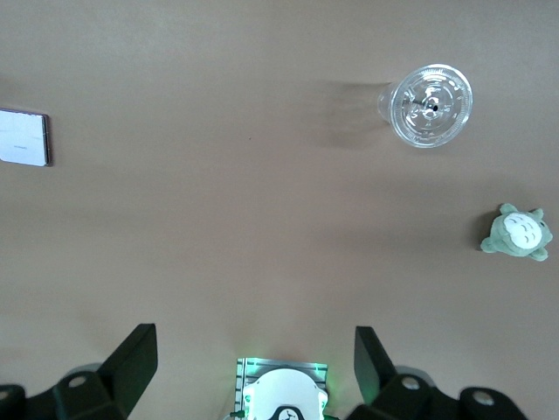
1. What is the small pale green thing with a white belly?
It is a small animal-shaped toy.
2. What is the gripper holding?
Nothing
3. 200 mm — is the point at x=463, y=19 closer than that to the camera? Write 1 for yes and 0 for no.
0
4. Which is the far one, the phone seen at x=24, y=137 or the point at x=545, y=370?
The point at x=545, y=370
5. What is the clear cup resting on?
A plain greyish-beige surface
